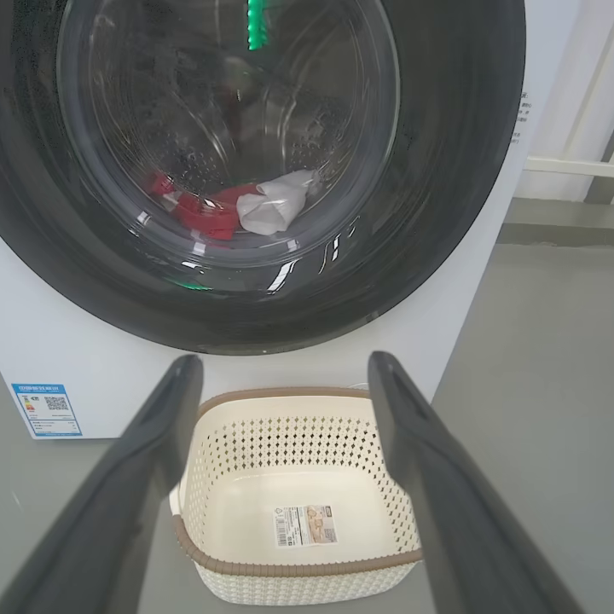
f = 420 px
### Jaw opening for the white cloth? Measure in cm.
About 6.1 cm.

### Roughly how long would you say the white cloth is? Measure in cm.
About 9.0 cm.

